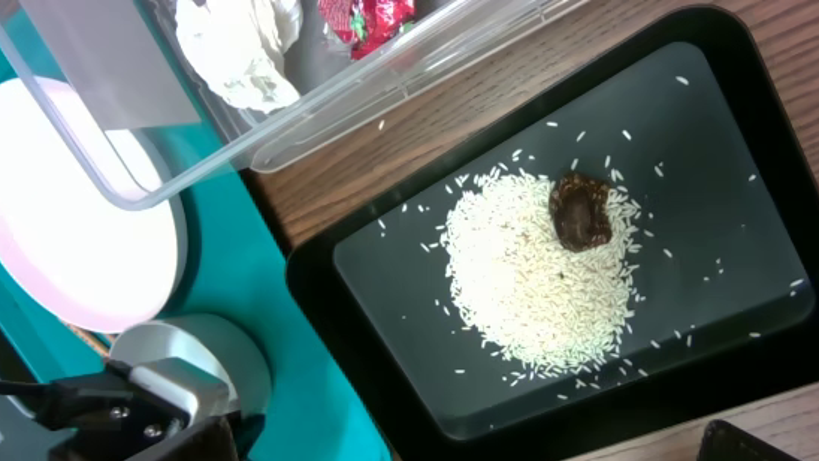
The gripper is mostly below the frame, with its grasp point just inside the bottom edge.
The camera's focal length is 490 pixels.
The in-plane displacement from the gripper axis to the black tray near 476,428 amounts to 0.8 cm right and 17.4 cm down.
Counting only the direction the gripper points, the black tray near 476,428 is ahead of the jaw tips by 19.2 cm.
